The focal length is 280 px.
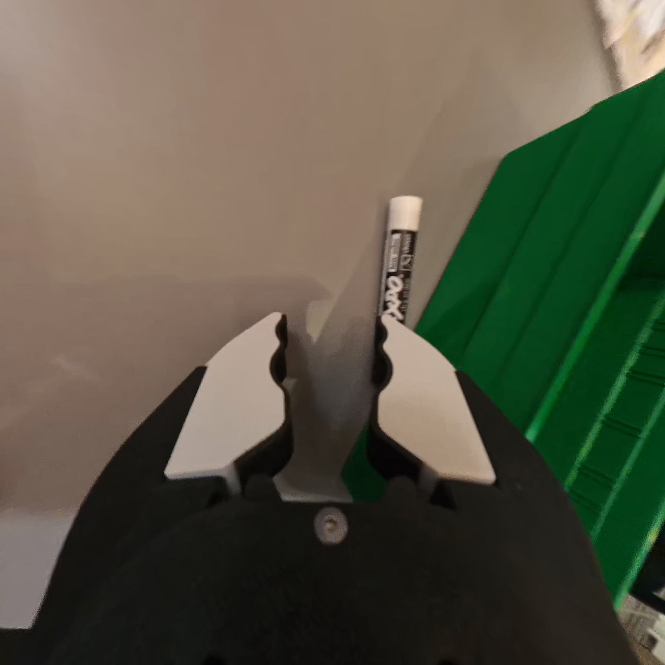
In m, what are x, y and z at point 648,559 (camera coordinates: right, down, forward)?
(1.320, 0.947, 1.164)

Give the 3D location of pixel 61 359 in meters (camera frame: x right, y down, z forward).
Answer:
(-0.123, 0.012, 0.126)

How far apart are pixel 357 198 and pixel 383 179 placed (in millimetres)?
22

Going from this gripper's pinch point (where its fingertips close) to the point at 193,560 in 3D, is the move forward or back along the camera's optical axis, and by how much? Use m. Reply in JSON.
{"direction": "back", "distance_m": 0.100}

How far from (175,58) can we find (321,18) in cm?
7.6

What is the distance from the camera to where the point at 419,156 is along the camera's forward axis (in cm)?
17.8

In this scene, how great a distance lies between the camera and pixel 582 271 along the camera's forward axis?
11.9 cm

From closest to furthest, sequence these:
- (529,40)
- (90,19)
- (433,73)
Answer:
(90,19) < (433,73) < (529,40)

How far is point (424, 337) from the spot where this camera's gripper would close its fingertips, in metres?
0.076

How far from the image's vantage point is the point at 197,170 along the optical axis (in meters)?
0.132

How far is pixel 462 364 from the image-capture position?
15.1 cm

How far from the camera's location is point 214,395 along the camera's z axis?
82 millimetres

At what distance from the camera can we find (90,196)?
119mm

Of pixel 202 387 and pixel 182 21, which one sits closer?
pixel 202 387

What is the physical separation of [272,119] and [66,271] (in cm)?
11.9

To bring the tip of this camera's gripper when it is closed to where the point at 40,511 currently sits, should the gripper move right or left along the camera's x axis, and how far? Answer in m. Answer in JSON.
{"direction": "left", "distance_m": 0.141}

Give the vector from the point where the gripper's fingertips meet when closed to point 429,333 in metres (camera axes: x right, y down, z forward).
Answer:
(0.065, 0.007, 0.040)

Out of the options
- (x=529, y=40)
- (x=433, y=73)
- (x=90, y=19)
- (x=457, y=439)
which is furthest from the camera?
(x=529, y=40)

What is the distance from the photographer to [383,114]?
163 millimetres

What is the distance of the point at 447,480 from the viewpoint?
0.063 m

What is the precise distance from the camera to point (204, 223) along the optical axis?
138mm

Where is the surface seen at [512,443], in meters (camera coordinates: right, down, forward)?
(0.045, 0.028, 0.071)

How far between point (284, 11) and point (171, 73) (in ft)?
0.206

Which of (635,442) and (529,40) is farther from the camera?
(635,442)

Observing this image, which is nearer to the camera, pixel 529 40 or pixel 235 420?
pixel 235 420

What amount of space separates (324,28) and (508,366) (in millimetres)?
190
